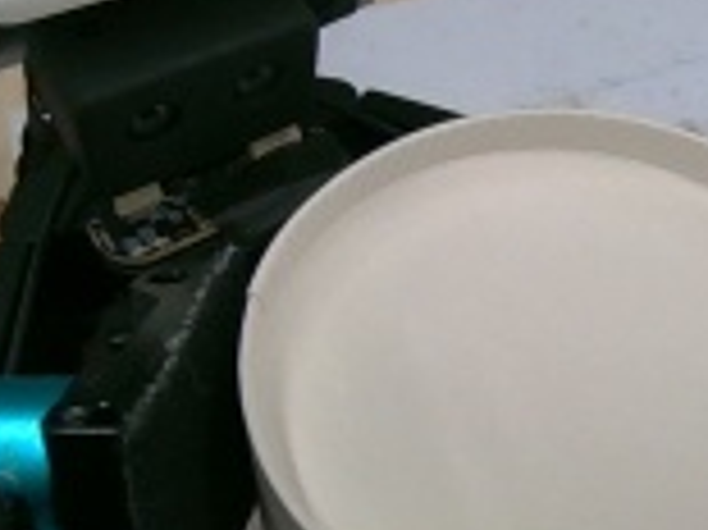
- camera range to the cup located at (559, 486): 3.2 in
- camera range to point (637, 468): 3.2 in
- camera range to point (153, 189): 7.0 in
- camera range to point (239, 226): 6.7 in
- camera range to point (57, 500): 3.0 in
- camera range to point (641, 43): 18.9 in
